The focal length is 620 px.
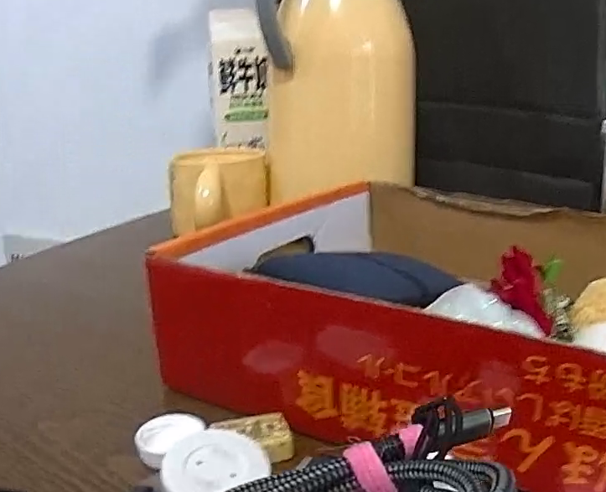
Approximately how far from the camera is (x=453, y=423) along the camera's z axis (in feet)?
0.463

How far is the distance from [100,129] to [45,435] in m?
0.908

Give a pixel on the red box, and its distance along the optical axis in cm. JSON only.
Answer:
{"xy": [530, 416], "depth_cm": 20.0}

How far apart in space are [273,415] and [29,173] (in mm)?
1162

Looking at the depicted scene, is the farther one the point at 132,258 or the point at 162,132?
the point at 162,132

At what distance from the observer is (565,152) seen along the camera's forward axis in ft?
1.862

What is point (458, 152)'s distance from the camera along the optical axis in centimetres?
63.5

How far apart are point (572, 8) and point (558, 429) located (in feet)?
1.559

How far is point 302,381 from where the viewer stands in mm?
253

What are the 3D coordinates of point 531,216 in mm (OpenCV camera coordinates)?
(155, -23, 406)

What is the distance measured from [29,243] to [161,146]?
487mm

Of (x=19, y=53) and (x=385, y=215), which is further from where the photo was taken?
(x=19, y=53)

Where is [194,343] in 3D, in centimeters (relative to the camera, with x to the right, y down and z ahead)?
(-5.0, 4.4, 28.5)

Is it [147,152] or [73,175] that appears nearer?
[147,152]

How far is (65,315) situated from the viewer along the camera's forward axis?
1.368 feet

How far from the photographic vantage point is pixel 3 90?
1.237 metres

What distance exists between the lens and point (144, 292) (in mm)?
456

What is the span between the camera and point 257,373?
26.7 cm
